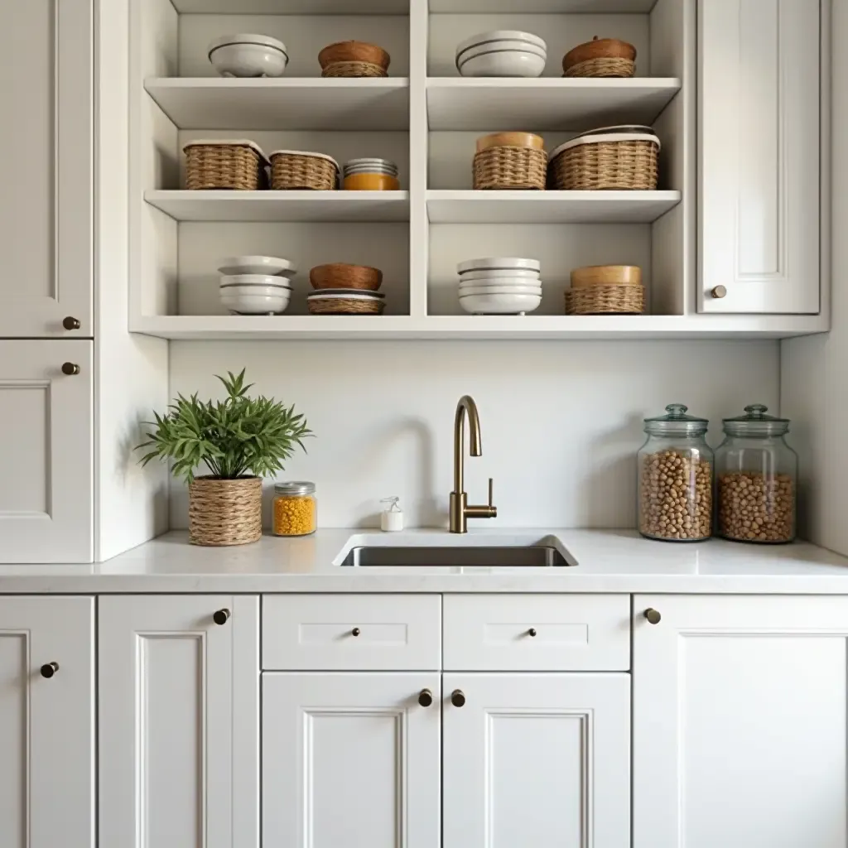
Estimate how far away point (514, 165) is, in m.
1.845
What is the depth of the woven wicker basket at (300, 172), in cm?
185.9
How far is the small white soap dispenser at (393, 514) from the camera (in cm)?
205.7
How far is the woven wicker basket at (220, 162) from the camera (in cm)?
185.3
